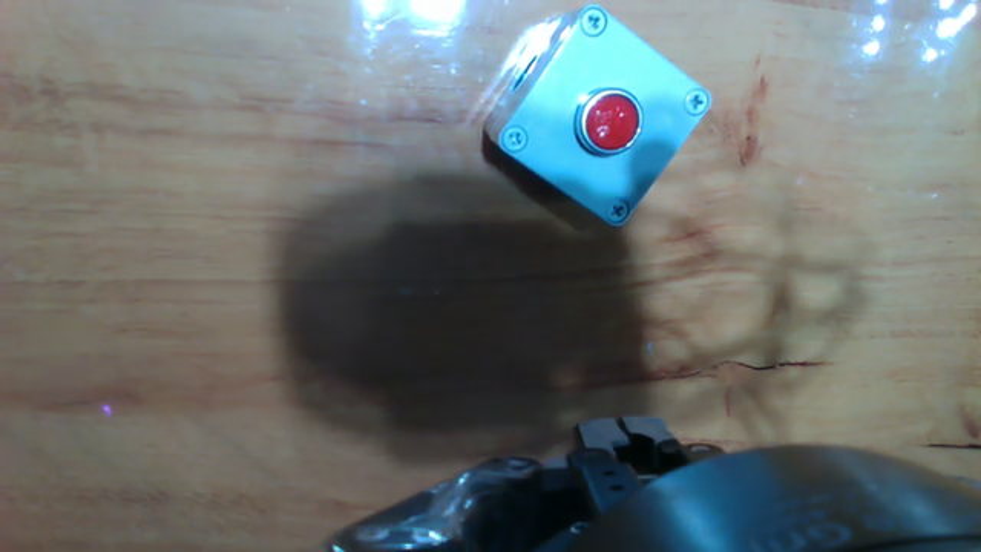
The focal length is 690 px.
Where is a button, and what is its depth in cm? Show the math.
Pixel: (610, 112)
Edge pixels: (610, 91), (610, 152)
Apparent size = 152 - 91 = 61 px
True size ≈ 2.6 cm
Depth = focal length · true size / apparent size = 690 · 2.6 / 61 = 29.4 cm
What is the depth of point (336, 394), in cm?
42.9
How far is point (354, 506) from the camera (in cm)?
45.2
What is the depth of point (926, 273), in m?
0.45
